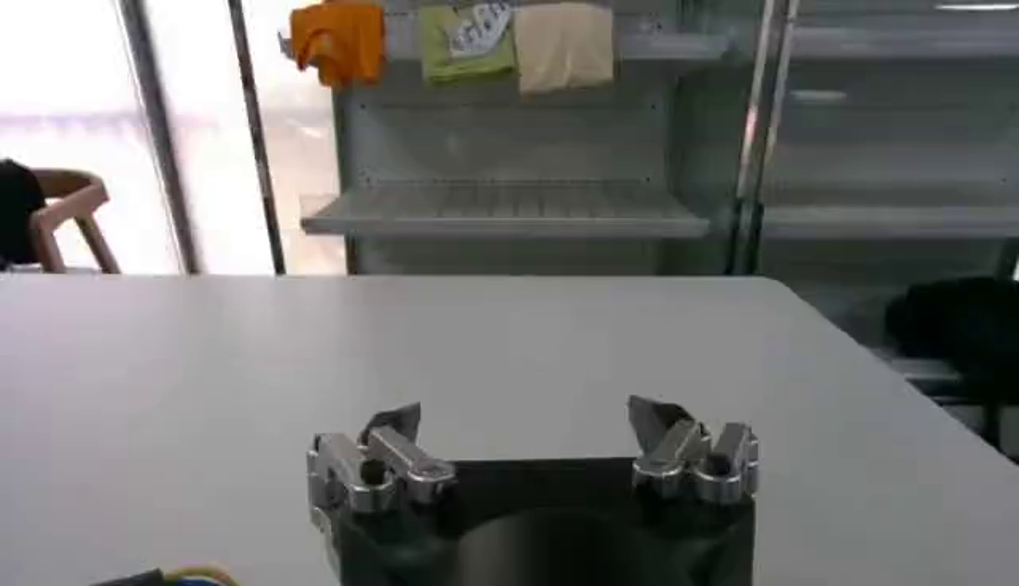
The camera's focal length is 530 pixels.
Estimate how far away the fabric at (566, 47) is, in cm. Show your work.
Physical span ~ 18.5 cm
Edge pixels: (518, 50), (612, 45)
Span in the image = sqrt((612 - 518)**2 + (50 - 45)**2) = 94 px
Depth = focal length * physical span / span in the image = 530 * 18.5 / 94 = 104.3 cm
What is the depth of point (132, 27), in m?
1.614
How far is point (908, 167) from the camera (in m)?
1.460
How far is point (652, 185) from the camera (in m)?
1.481
